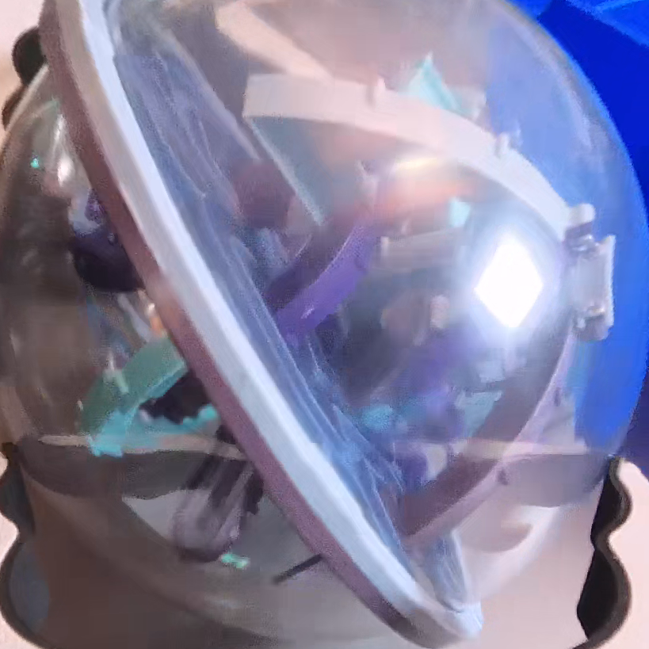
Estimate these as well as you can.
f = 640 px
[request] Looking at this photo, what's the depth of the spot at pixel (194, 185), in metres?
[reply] 0.104 m
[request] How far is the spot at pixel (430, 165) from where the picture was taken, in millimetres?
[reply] 114 mm
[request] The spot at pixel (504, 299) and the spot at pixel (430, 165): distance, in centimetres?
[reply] 2.4 cm
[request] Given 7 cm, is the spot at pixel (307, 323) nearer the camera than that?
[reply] no
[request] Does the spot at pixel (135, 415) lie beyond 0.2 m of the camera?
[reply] no
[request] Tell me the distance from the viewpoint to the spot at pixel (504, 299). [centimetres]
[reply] 11.1 cm
